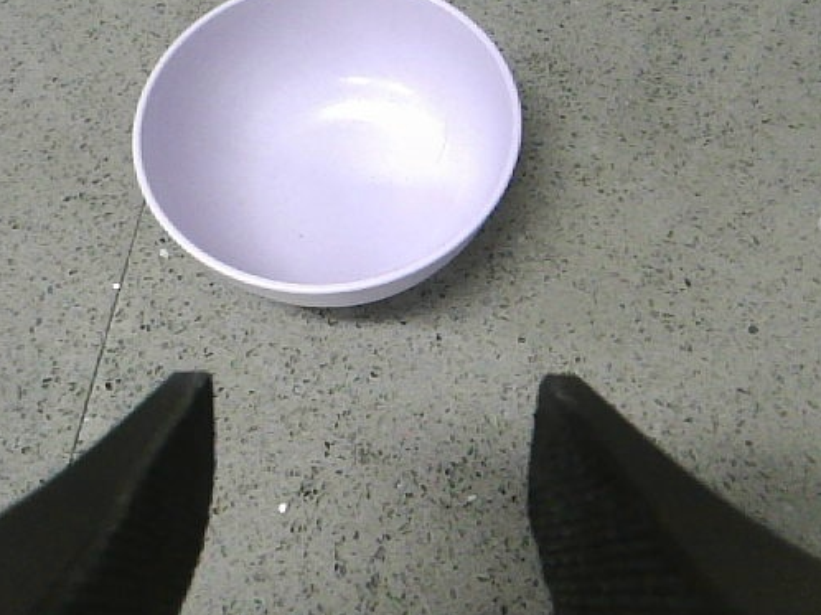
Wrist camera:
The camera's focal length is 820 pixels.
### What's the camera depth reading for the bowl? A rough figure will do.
339 mm

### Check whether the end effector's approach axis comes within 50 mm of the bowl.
Yes

